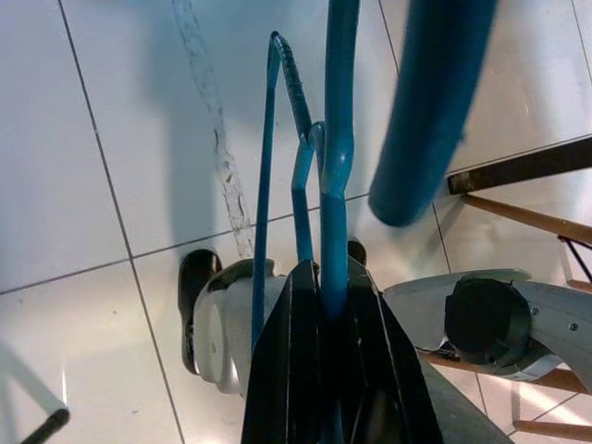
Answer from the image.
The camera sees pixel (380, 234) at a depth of 738 mm.
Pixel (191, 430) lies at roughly 606 mm from the camera.
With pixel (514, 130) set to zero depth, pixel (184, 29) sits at -241 mm.
